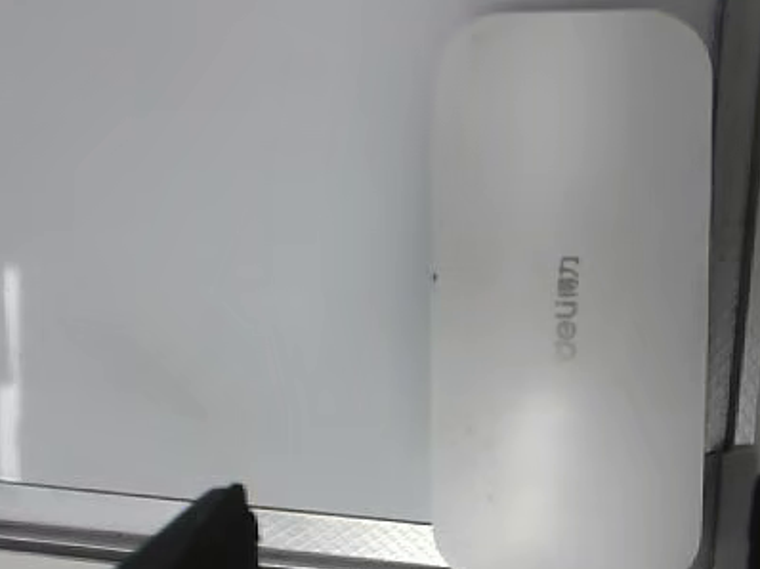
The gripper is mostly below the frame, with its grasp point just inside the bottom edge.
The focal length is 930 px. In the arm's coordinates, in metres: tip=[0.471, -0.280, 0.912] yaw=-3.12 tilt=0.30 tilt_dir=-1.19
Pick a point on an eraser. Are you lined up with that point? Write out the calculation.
Eraser: pixel (560, 291)
Spot straight below the gripper: (534, 390)
Offset right in the picture ≈ 0.007 m
Offset up in the picture ≈ 0.024 m
Picture right, in the arm's axes = (cos(yaw), sin(yaw)) = (cos(-3.12), sin(-3.12)) = (-1.000, -0.022)
Picture up, in the arm's axes = (-sin(yaw), cos(yaw)) = (0.022, -1.000)
Move = offset right * picture right + offset up * picture up = 0.007 * (-1.000, -0.022) + 0.024 * (0.022, -1.000) = (-0.006, -0.024) m
New position = tip + move = (0.471, -0.280) + (-0.006, -0.024) = (0.465, -0.304) m
Distance to move = sqrt((-0.006)^2 + (-0.024)^2) = 0.025 m
Lined up (within 0.02 m)? 0.025 >= 0.02, so no
